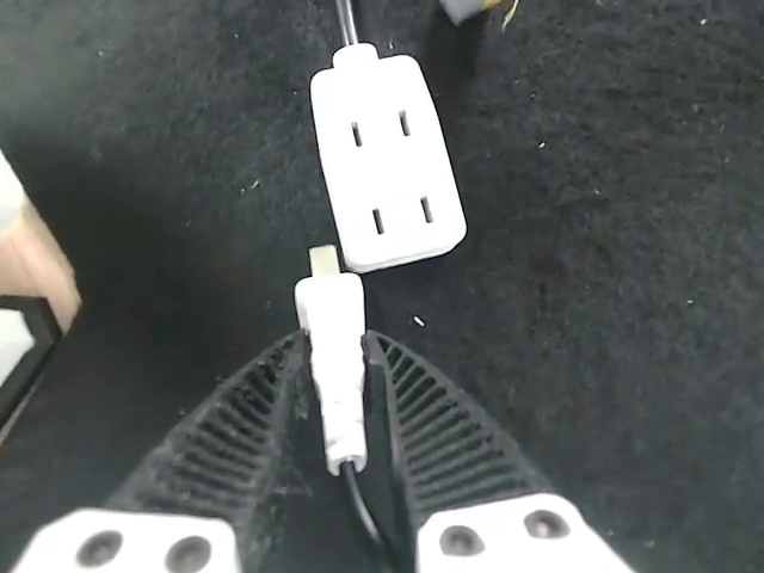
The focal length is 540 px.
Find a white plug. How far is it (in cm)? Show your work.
Pixel: (328, 305)
Opposite edges: (326, 247), (340, 468)
Apparent size = √((340 − 326)² + (468 − 247)²) = 221 px
Physical size ≈ 5.3 cm
Depth = focal length × physical size / apparent size = 540 × 5.3 / 221 = 13.0 cm
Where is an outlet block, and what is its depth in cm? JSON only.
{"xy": [384, 167], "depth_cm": 13.0}
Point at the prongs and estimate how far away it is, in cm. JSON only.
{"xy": [320, 256], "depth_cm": 13.6}
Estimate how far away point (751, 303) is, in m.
0.154
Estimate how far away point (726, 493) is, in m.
0.150
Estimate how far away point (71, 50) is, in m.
0.148
